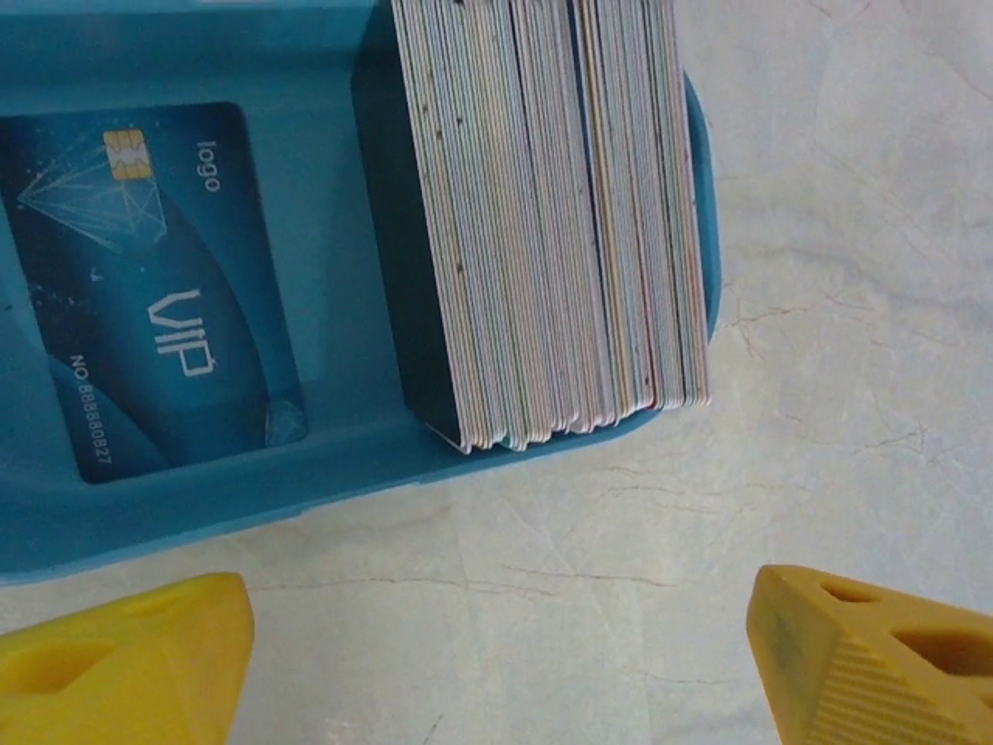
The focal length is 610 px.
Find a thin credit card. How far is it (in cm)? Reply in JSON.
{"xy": [132, 205], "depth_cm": 14.2}
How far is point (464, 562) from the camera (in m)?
0.185
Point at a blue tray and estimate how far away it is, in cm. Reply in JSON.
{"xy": [78, 55], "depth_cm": 12.2}
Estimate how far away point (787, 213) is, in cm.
20.3
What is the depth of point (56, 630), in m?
0.073
